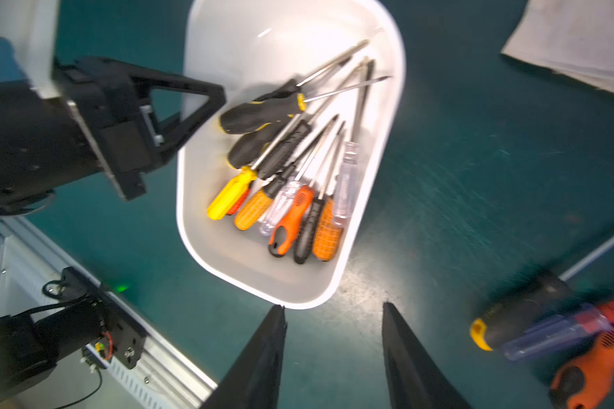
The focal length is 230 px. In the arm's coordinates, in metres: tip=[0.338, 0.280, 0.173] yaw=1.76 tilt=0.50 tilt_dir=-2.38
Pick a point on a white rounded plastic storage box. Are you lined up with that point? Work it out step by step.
White rounded plastic storage box: at (259, 38)
Spot straight below the gripper: (375, 239)
Offset right in the picture ≈ -0.103 m
Offset up in the picture ≈ 0.181 m
Picture right, in the arm's axes = (cos(yaw), sin(yaw)) = (cos(1.76), sin(1.76)) = (-0.188, 0.982)
Picture up, in the arm's axes = (-sin(yaw), cos(yaw)) = (-0.982, -0.188)
Move = offset right × picture right + offset up × picture up = -0.103 × (-0.188, 0.982) + 0.181 × (-0.982, -0.188) = (-0.158, -0.135) m
Target = tip + move = (0.338, 0.280) + (-0.158, -0.135) = (0.180, 0.145) m
Distance to move = √((-0.158)² + (-0.135)²) = 0.208 m
Lined up (within 0.02 m)? 0.208 ≥ 0.02, so no
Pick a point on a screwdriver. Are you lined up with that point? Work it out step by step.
Screwdriver: at (509, 317)
Spot straight below the gripper: (375, 239)
Offset right in the picture ≈ 0.116 m
Offset up in the picture ≈ -0.053 m
Picture right, in the arm's axes = (cos(yaw), sin(yaw)) = (cos(1.76), sin(1.76)) = (-0.188, 0.982)
Picture up, in the arm's axes = (-sin(yaw), cos(yaw)) = (-0.982, -0.188)
Move = offset right × picture right + offset up × picture up = 0.116 × (-0.188, 0.982) + (-0.053) × (-0.982, -0.188) = (0.030, 0.124) m
Target = tip + move = (0.338, 0.280) + (0.030, 0.124) = (0.368, 0.404) m
Distance to move = √(0.030² + 0.124²) = 0.128 m
Lined up (within 0.02 m)? 0.128 ≥ 0.02, so no
